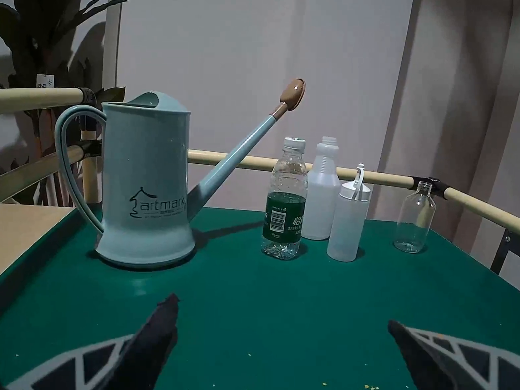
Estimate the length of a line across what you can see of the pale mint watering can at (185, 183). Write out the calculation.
Actual size ≈ 20.1 cm
Edges: (178, 102), (191, 251)
Size in the image = √((191 − 178)² + (251 − 102)²) = 150 px
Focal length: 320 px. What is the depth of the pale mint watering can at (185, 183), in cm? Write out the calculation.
Depth = focal length × actual size ÷ size in the image = 320 × 20.1 ÷ 150 = 42.9 cm
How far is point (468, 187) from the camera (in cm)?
202.4
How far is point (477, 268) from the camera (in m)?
0.61
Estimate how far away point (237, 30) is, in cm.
139.4
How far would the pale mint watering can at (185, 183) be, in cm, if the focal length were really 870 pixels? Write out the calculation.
Depth = focal length × actual size ÷ size in the image = 870 × 20.1 ÷ 150 = 116.6 cm
